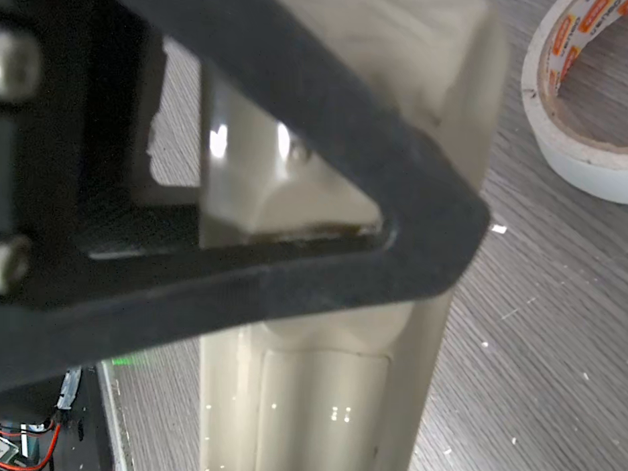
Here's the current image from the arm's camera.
<question>Guess how far the surface at x=414, y=19 is from the lens.</question>
<answer>7 cm</answer>
<question>What's the range from the camera to the surface at x=519, y=417?</question>
<answer>16 cm</answer>
<question>Is the surface at x=225, y=234 in front of the surface at x=604, y=92, as seen from the camera? Answer yes or no.</question>
<answer>yes</answer>
<question>Between the surface at x=36, y=429 and the surface at x=275, y=445, which is further from where the shot was taken?</question>
<answer>the surface at x=36, y=429</answer>
<question>What's the distance to the surface at x=443, y=72 from the camera position?</question>
<answer>7 cm</answer>
